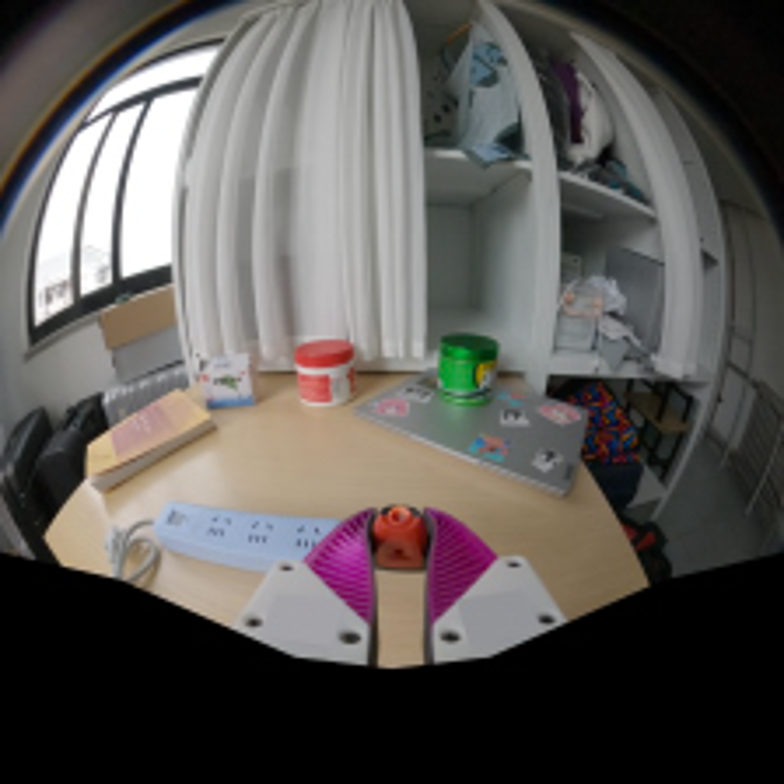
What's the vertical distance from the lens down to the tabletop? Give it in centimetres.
It's 22.5 cm up.
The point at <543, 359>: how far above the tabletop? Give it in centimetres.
It's 3.5 cm up.
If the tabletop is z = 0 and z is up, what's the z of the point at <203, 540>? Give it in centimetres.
Its height is 3.2 cm.
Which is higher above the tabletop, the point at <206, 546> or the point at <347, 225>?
It's the point at <347, 225>.
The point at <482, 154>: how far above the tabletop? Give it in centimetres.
Its height is 44.6 cm.
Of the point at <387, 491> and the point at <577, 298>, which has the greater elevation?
It's the point at <577, 298>.
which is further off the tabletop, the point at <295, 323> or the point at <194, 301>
It's the point at <194, 301>.
